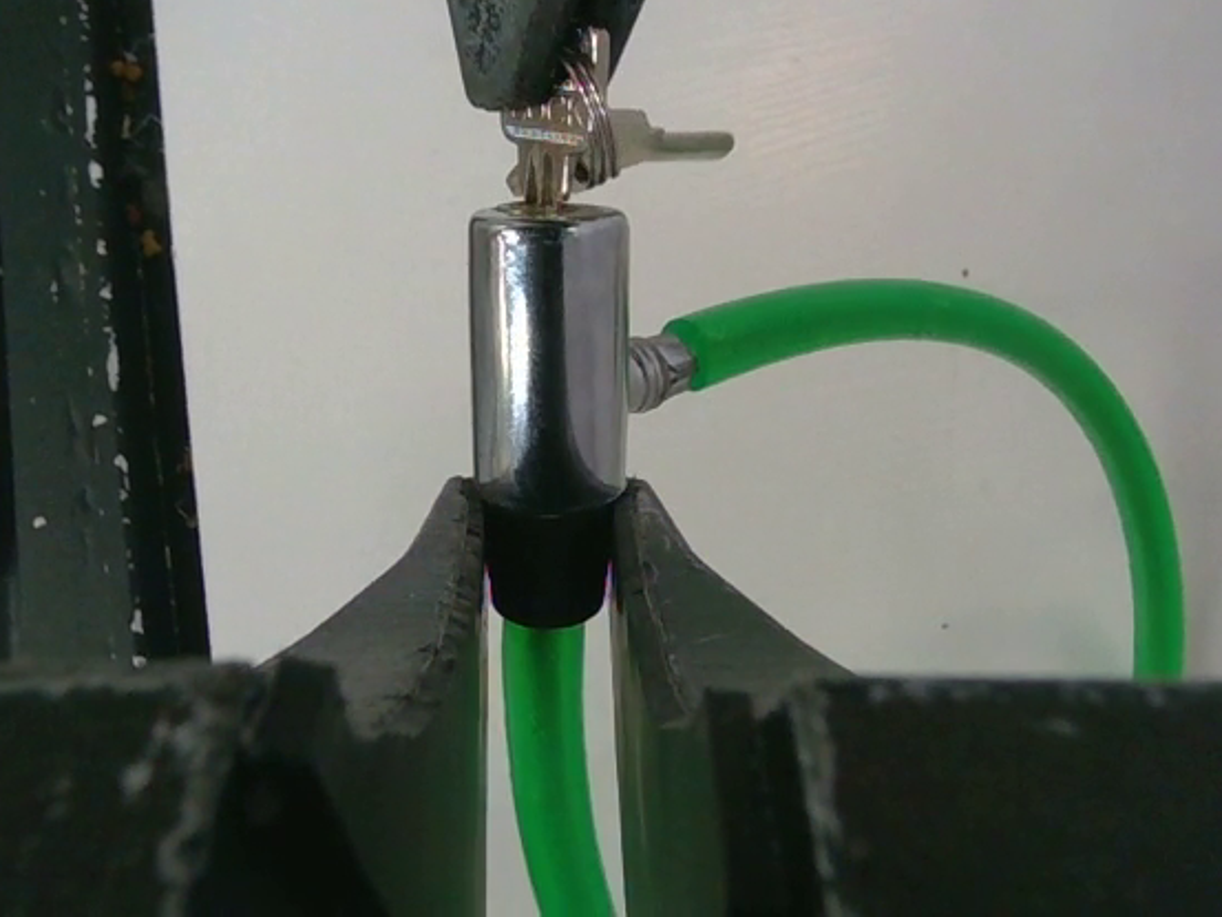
how long is the chrome cylinder actually, not in the image
Use cm. Answer in JSON.
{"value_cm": 3.9}
More than 0.92 cm wide: is that true of the chrome cylinder? Answer in JSON.
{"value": true}
Guess how far the chrome cylinder is from the lens. Use cm. Answer in JSON.
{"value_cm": 11.8}
